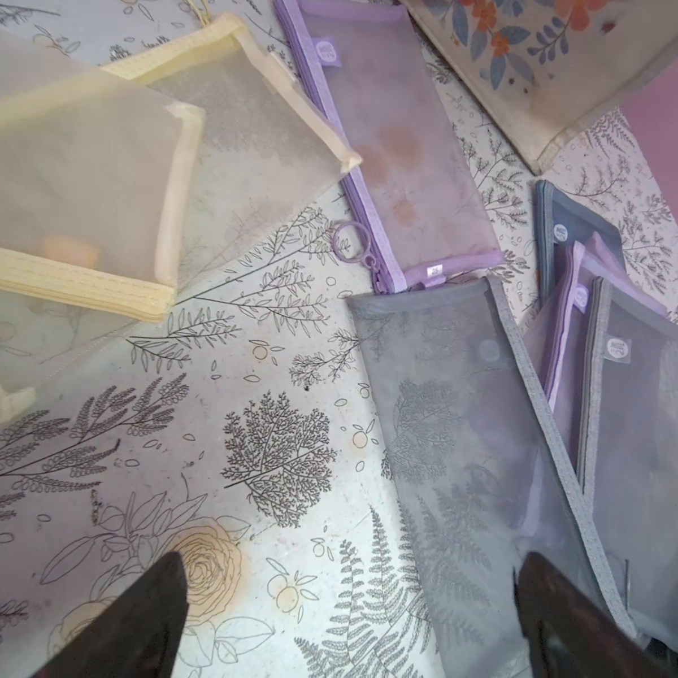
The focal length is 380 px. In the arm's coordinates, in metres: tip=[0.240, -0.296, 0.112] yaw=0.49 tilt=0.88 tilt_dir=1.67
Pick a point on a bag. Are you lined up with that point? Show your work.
Bag: at (478, 467)
Going straight down, the gripper lands at: (269, 529)
Offset right in the picture ≈ 0.131 m
Offset up in the picture ≈ 0.029 m
Picture right, in the arm's axes = (cos(yaw), sin(yaw)) = (cos(0.49), sin(0.49)) = (0.882, 0.471)
Picture up, in the arm's axes = (-sin(yaw), cos(yaw)) = (-0.471, 0.882)
Move = offset right × picture right + offset up × picture up = 0.131 × (0.882, 0.471) + 0.029 × (-0.471, 0.882) = (0.102, 0.087) m
Goal = tip + move = (0.240, -0.296) + (0.102, 0.087) = (0.342, -0.209) m
Distance to move = √(0.102² + 0.087²) = 0.134 m
Lined up (within 0.02 m)? 0.134 ≥ 0.02, so no
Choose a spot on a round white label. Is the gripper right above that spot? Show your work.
Round white label: at (617, 347)
Going straight down, the gripper lands at: (269, 529)
Offset right in the picture ≈ 0.289 m
Offset up in the picture ≈ 0.123 m
Picture right, in the arm's axes = (cos(yaw), sin(yaw)) = (cos(0.49), sin(0.49)) = (0.882, 0.471)
Picture up, in the arm's axes = (-sin(yaw), cos(yaw)) = (-0.471, 0.882)
Move = offset right × picture right + offset up × picture up = 0.289 × (0.882, 0.471) + 0.123 × (-0.471, 0.882) = (0.197, 0.245) m
Goal = tip + move = (0.240, -0.296) + (0.197, 0.245) = (0.437, -0.051) m
Distance to move = √(0.197² + 0.245²) = 0.314 m
Lined up (within 0.02 m)? 0.314 ≥ 0.02, so no
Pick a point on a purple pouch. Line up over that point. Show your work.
Purple pouch: at (413, 196)
Going straight down, the gripper lands at: (269, 529)
Offset right in the picture ≈ 0.089 m
Offset up in the picture ≈ 0.204 m
Picture right, in the arm's axes = (cos(yaw), sin(yaw)) = (cos(0.49), sin(0.49)) = (0.882, 0.471)
Picture up, in the arm's axes = (-sin(yaw), cos(yaw)) = (-0.471, 0.882)
Move = offset right × picture right + offset up × picture up = 0.089 × (0.882, 0.471) + 0.204 × (-0.471, 0.882) = (-0.018, 0.222) m
Goal = tip + move = (0.240, -0.296) + (-0.018, 0.222) = (0.222, -0.074) m
Distance to move = √((-0.018)² + 0.222²) = 0.223 m
Lined up already (within 0.02 m)? 0.223 ≥ 0.02, so no
